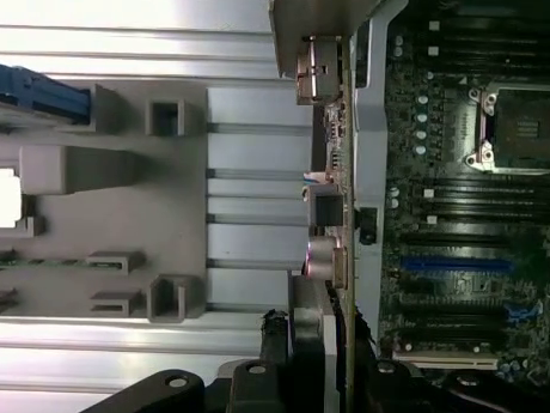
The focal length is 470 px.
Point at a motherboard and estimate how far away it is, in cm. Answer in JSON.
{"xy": [529, 265], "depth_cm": 39.8}
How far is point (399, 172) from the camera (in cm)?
39.4
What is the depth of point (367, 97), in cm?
25.8
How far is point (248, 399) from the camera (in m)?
0.092
